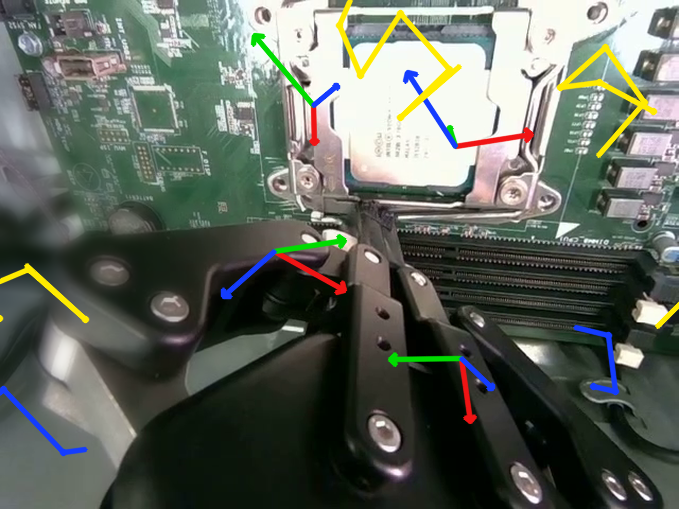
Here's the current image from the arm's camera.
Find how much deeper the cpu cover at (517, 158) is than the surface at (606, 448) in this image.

1.8 inches

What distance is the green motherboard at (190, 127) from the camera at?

6.0 inches

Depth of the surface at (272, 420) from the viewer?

2.6 inches

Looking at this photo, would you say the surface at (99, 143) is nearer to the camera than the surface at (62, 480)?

no

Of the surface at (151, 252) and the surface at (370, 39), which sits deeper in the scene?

the surface at (370, 39)

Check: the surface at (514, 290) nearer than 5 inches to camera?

no

